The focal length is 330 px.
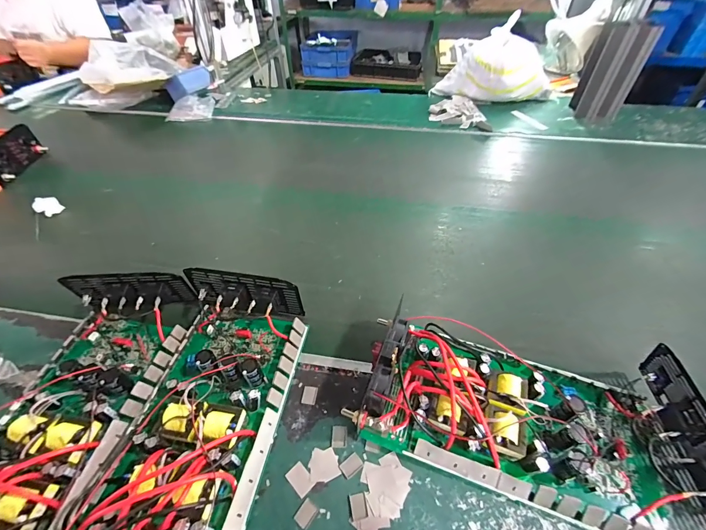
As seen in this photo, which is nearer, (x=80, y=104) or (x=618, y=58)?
(x=618, y=58)

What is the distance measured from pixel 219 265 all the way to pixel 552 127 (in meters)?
1.131

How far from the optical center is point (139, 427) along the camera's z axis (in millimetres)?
405

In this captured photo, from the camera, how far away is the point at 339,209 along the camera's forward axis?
3.384 ft

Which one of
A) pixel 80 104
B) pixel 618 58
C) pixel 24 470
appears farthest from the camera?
pixel 80 104

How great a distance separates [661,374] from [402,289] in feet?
1.956

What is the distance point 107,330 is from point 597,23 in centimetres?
161.8

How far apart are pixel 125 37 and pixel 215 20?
36.1cm

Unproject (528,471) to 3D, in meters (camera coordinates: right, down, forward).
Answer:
(0.205, 0.242, 0.378)

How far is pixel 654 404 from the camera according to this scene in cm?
42.8

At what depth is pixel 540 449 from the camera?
1.195 feet

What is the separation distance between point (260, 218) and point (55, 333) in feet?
2.122

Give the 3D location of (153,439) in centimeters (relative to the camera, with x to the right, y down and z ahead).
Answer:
(-23.3, 20.4, 38.5)

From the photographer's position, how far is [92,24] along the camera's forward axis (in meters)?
1.515

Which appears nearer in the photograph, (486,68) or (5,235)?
(5,235)

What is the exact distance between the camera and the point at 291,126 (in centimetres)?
106.1

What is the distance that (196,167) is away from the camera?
1061 millimetres

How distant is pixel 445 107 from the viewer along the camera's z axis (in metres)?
1.070

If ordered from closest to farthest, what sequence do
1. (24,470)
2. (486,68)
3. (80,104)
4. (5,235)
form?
(24,470) < (5,235) < (486,68) < (80,104)

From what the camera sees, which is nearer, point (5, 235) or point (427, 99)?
point (5, 235)

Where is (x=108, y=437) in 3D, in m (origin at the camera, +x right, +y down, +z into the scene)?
(-0.304, 0.214, 0.411)

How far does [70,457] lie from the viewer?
1.269ft

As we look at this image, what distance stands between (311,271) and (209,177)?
44.6 centimetres
